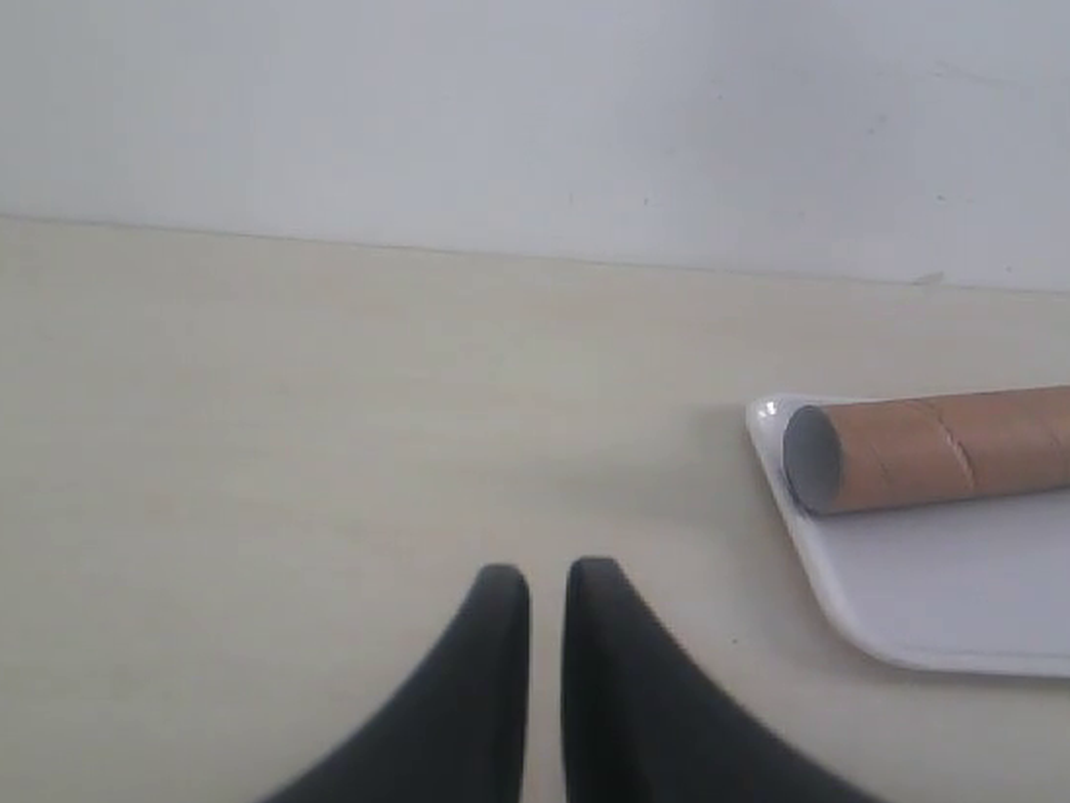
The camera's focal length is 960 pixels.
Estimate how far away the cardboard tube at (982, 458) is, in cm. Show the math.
True span ≈ 5.0 cm
Edges: (977, 395), (985, 496)
Span in the image = √((985 - 977)² + (496 - 395)²) = 101 px
Depth = focal length · true span / span in the image = 960 · 5.0 / 101 = 47.5 cm
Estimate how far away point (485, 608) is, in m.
0.102
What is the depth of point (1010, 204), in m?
0.689
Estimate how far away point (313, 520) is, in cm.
41.2
